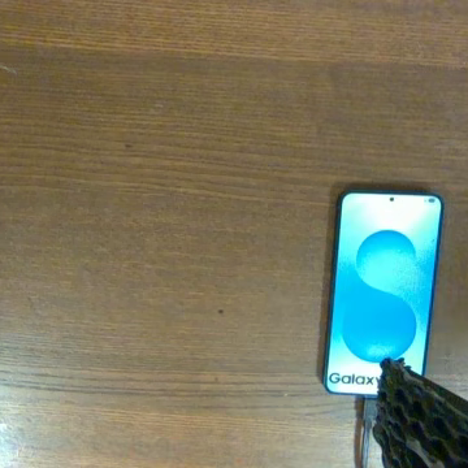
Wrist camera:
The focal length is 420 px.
forward gap from the fingertips along the tool axis to the phone located at (385,259) ... 0.205 meters
the phone located at (385,259) lateral side vs the fingertips ... right
